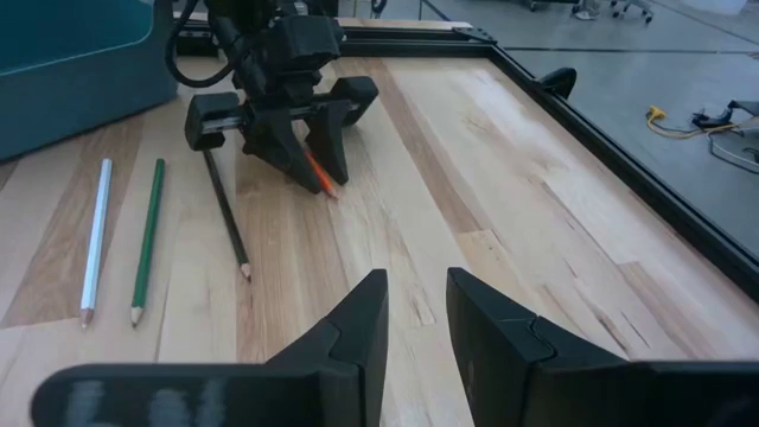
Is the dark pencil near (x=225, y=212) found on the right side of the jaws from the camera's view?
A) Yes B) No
B)

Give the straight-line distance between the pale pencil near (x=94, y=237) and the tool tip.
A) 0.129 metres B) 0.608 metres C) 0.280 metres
C)

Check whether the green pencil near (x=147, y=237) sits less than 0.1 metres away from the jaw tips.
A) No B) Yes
A)

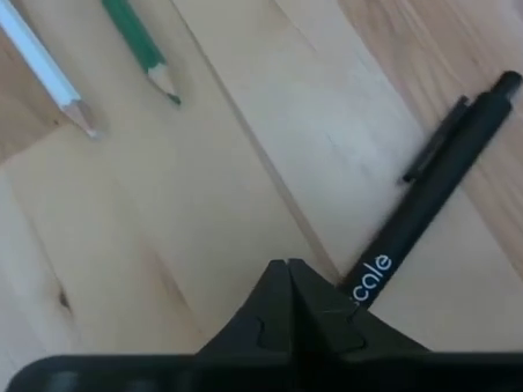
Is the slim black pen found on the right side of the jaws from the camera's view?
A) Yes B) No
A)

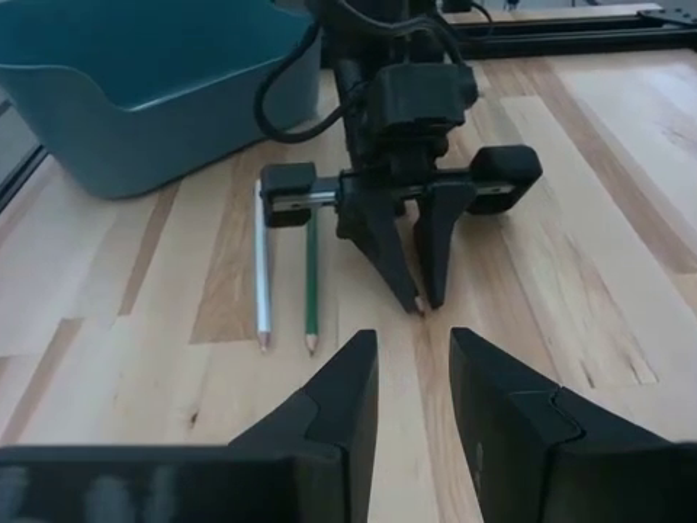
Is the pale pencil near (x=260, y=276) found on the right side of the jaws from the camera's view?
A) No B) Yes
A)

